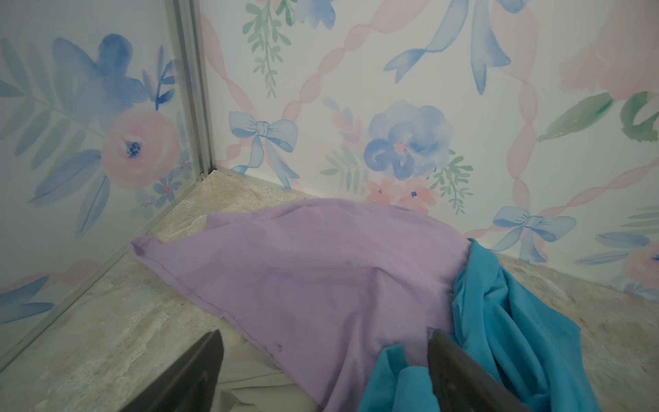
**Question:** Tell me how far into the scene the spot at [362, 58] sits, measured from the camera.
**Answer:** 14.3 inches

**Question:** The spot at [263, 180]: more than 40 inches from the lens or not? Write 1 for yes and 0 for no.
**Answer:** 0

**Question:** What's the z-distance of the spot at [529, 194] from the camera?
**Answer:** 17.1 inches

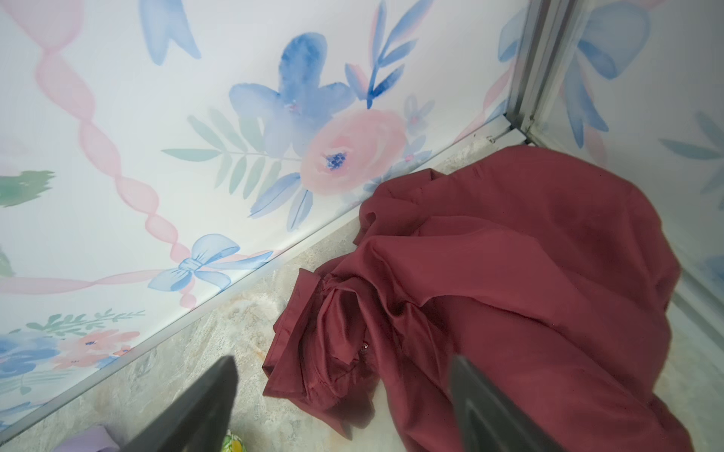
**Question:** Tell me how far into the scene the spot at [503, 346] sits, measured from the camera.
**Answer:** 7.1 inches

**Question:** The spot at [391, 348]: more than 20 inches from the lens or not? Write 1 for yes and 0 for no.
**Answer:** 0

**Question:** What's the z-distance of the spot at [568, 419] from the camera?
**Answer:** 6.8 inches

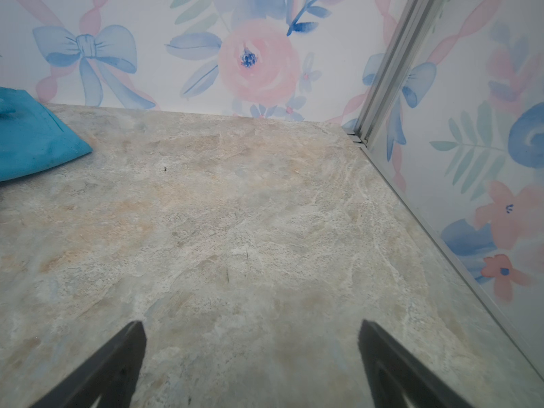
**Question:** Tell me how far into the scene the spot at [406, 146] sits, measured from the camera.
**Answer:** 16.5 inches

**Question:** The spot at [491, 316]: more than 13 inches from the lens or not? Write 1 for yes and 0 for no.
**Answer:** 0

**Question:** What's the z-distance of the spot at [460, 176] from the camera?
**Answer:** 13.2 inches

